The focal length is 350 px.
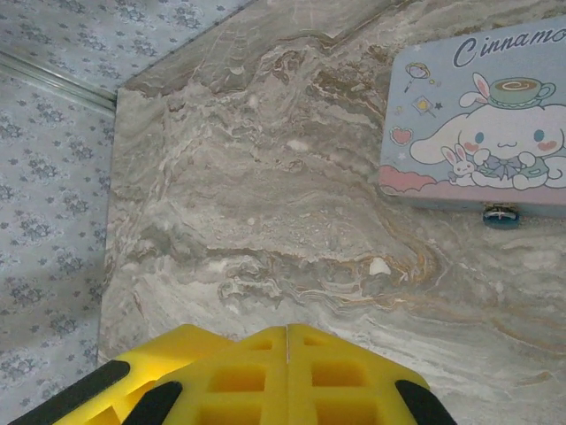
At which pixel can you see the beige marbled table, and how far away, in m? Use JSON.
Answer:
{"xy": [265, 221], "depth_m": 0.440}

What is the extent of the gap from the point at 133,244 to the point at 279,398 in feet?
1.969

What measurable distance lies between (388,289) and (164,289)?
350 millimetres

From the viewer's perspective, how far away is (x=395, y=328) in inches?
12.95

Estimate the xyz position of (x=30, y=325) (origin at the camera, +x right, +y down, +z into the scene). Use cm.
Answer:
(-44.0, 19.5, 59.3)

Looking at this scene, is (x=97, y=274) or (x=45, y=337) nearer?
(x=45, y=337)

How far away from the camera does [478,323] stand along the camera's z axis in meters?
0.292

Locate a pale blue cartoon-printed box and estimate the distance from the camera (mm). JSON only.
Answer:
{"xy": [478, 106], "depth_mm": 250}

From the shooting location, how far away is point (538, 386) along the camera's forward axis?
26.3cm

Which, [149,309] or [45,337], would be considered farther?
[45,337]

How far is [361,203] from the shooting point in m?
0.370

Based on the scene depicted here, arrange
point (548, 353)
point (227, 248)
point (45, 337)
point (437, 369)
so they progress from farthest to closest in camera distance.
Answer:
point (45, 337) → point (227, 248) → point (437, 369) → point (548, 353)

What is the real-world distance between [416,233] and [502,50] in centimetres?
16.5

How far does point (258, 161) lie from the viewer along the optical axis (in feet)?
1.521

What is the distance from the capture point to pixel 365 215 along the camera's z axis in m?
0.365

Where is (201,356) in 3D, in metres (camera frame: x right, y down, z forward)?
(-0.024, 0.042, 0.100)

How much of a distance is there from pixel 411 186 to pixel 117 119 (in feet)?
2.129

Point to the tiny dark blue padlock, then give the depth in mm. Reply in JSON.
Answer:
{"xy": [500, 214], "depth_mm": 260}

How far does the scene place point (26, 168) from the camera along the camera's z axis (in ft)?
2.060

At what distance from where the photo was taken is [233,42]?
53.6cm
